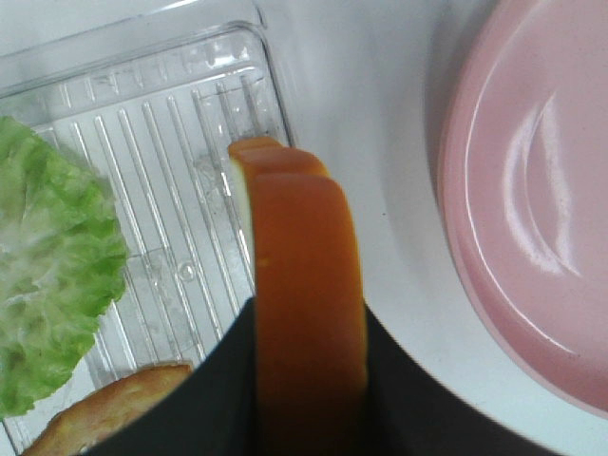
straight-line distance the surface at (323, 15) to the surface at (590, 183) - 13 cm
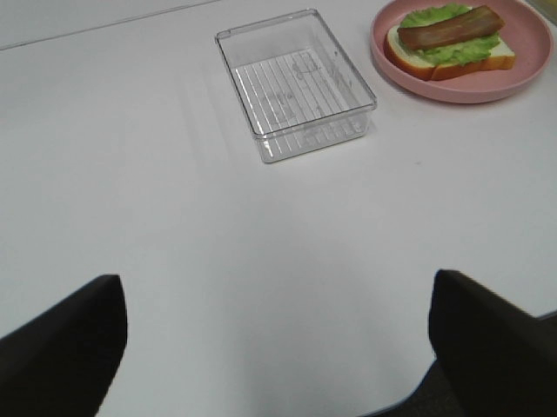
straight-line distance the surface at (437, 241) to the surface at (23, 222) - 40 cm
